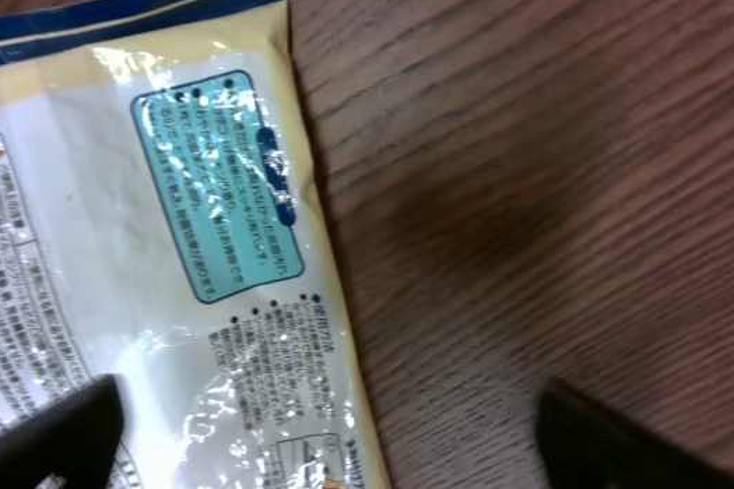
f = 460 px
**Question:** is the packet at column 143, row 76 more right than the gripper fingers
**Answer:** no

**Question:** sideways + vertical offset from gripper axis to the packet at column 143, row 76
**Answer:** left 5.1 centimeters, up 5.9 centimeters

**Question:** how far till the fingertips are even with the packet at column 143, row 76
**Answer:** 5.9 centimeters

